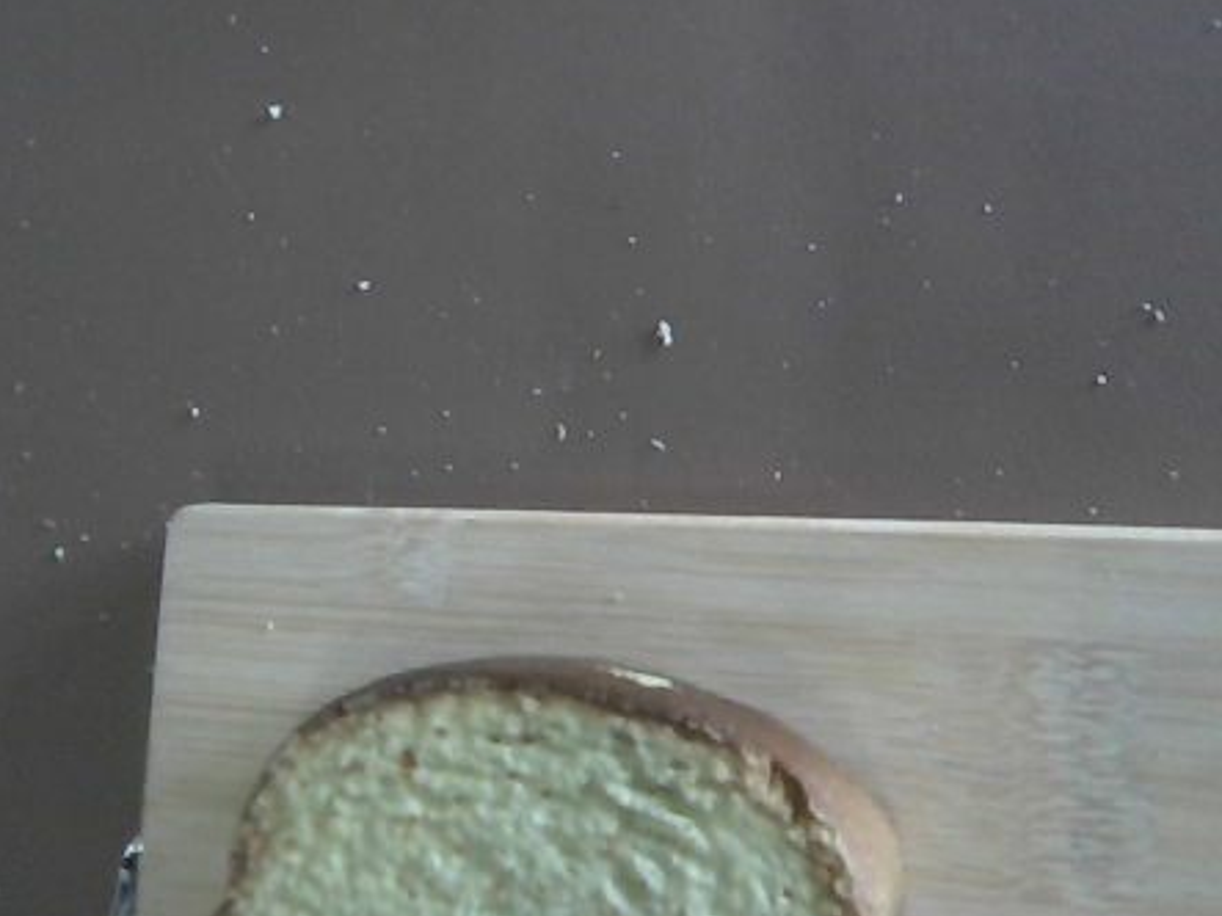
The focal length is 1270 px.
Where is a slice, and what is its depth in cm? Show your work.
Position in the image: (497, 842)
Opposite edges: (238, 853), (895, 853)
Size in pixels = 895 − 238 = 657 px
True size ≈ 10.4 cm
Depth = focal length × true size / size in pixels = 1270 × 10.4 / 657 = 20.1 cm
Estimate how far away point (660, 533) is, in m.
0.215
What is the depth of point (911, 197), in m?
0.226
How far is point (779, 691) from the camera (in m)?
0.206
